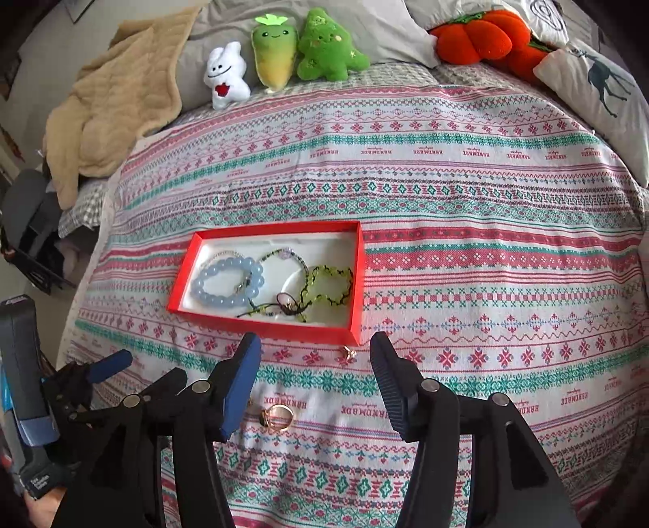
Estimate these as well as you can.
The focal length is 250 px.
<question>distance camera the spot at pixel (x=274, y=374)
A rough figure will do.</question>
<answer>roughly 21 centimetres</answer>
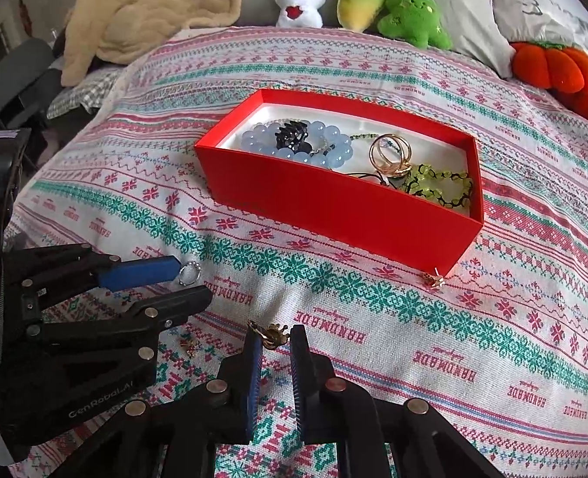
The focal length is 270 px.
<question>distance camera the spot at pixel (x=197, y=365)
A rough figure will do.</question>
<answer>roughly 13 centimetres</answer>
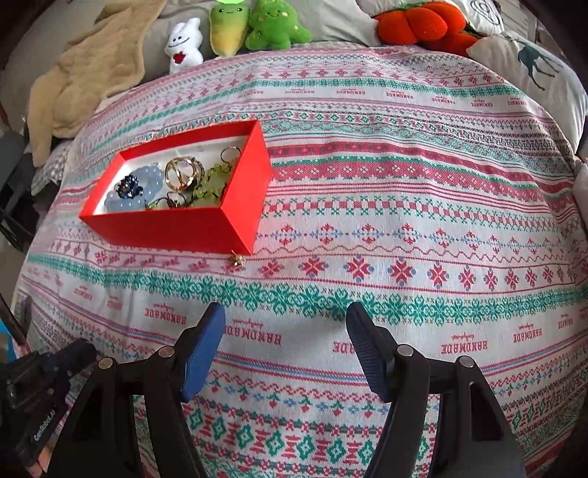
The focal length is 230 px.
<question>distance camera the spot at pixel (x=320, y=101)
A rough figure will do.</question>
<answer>roughly 25 centimetres</answer>
